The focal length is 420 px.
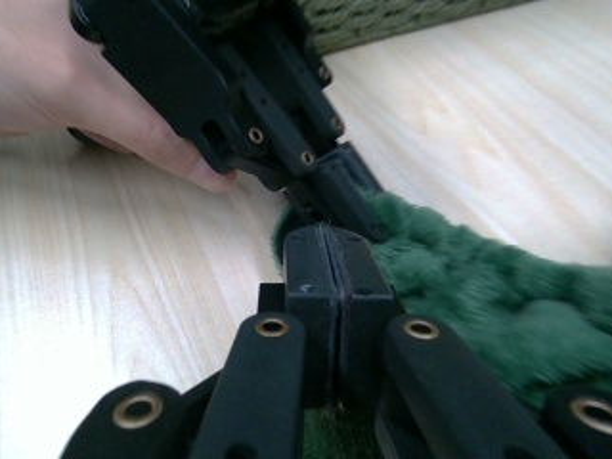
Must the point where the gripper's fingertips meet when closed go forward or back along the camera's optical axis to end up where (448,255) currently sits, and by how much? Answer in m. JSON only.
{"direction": "forward", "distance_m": 0.031}

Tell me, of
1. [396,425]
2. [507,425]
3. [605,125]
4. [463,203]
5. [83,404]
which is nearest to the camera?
[507,425]

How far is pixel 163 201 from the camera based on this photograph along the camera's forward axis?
0.194 metres

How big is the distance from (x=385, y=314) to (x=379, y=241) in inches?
3.06

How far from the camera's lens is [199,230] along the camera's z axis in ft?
0.608

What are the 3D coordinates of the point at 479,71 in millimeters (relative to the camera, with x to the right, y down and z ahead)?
(104, -96, 257)

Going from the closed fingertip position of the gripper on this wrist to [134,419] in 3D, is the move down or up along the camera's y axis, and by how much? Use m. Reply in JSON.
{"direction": "down", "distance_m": 0.019}

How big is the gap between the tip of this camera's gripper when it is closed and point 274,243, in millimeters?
64

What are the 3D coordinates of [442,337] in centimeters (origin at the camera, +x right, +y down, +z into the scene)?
(2.2, 1.7, 6.8)

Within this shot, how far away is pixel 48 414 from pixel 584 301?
165 millimetres

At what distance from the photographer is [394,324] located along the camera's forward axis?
7.1 centimetres

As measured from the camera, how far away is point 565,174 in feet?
0.683

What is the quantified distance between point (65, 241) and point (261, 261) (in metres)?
0.089

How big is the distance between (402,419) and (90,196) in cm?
18.1

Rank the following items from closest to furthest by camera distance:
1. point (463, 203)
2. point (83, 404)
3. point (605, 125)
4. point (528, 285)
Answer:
point (528, 285) → point (83, 404) → point (463, 203) → point (605, 125)

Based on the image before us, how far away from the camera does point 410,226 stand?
0.156 metres

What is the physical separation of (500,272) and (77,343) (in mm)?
149

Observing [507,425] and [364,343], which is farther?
[364,343]

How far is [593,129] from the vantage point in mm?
229

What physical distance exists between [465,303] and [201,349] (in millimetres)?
94

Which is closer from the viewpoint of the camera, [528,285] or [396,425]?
[396,425]

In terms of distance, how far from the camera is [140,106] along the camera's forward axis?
0.449 feet

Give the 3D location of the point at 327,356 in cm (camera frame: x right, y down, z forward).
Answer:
(0.4, 2.4, 7.8)

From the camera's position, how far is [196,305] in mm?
164

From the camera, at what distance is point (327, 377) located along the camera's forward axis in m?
0.079

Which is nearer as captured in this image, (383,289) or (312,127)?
(383,289)

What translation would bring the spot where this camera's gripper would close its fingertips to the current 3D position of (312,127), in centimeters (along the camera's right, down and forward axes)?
(0.0, -4.5, 4.4)
